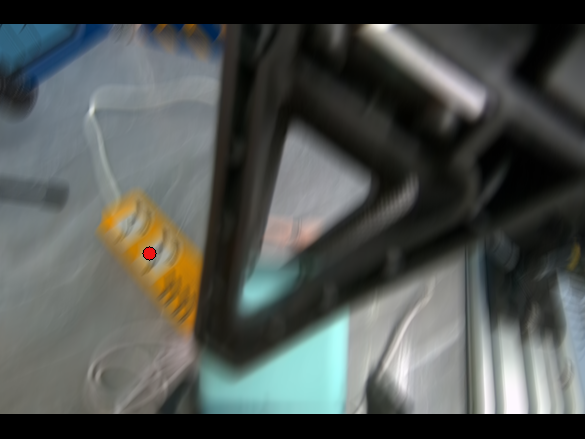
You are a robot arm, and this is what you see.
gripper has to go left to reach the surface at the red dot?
yep

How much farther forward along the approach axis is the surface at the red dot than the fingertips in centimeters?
17.7 centimeters

